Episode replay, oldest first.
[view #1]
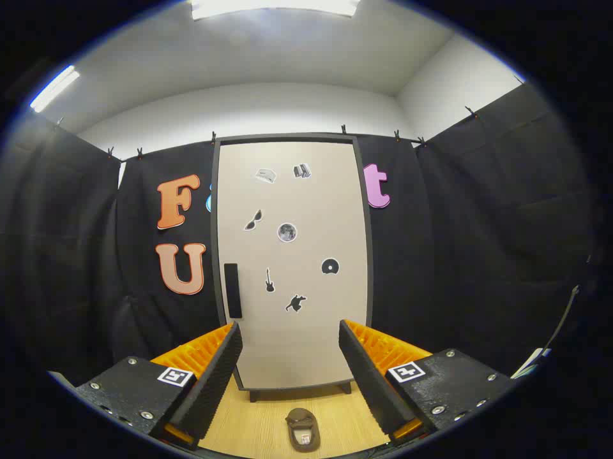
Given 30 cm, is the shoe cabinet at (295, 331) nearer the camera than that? no
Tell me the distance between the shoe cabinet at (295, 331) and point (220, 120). 151.6 cm
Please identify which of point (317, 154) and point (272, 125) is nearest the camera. point (317, 154)
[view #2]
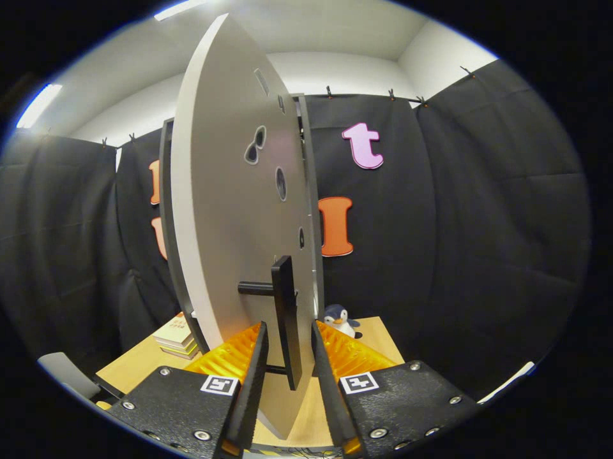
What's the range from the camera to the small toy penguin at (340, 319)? 66.2 cm
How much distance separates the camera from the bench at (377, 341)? 67.7 cm
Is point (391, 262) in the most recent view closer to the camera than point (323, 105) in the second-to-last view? yes
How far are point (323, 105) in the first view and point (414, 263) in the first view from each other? 143.2 cm
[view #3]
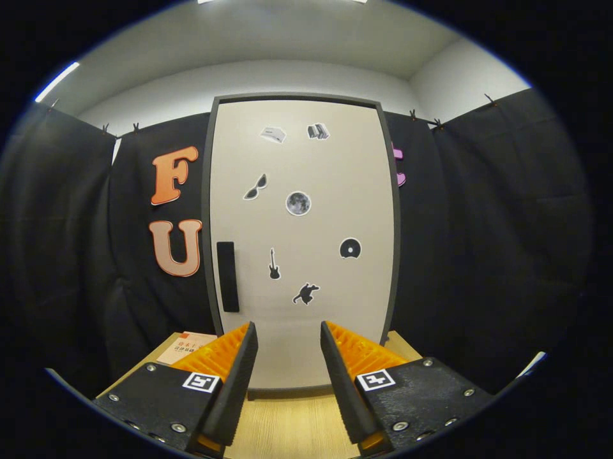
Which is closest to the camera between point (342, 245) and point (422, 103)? point (342, 245)
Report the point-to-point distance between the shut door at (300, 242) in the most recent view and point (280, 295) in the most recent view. 11.5 cm
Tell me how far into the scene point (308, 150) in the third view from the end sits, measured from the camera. 48.3 cm
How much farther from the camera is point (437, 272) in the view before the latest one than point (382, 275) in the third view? 43.0 cm
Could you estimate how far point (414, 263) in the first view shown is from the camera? 101.7 cm
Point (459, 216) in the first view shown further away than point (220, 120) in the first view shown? no
